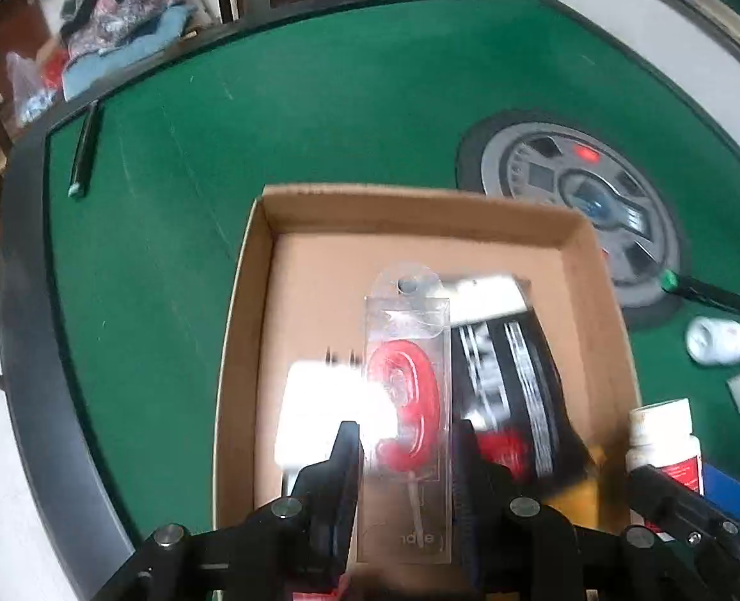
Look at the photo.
<question>what is distance of the spot at pixel (247, 255) to the camera</question>
<answer>198 millimeters.</answer>
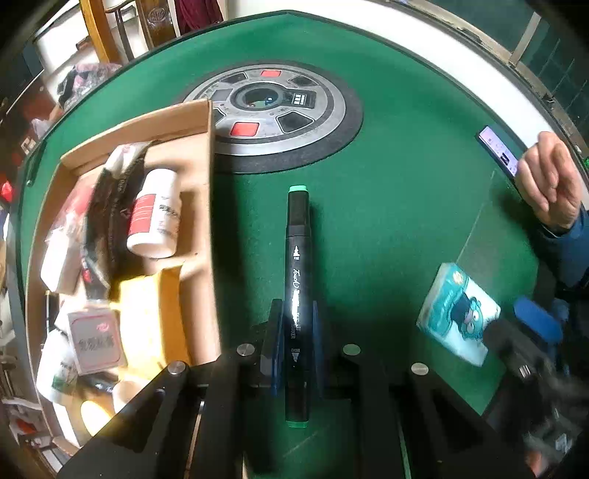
<question>what is distance of the spot at pixel (130, 239) to the camera</question>
<answer>111 millimeters.</answer>
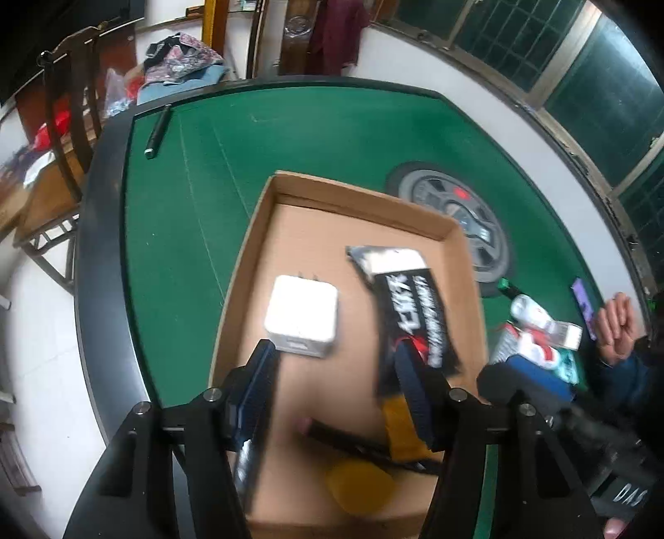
<question>what is distance of the spot at pixel (134, 338) to the camera</question>
<answer>157 millimeters.</answer>
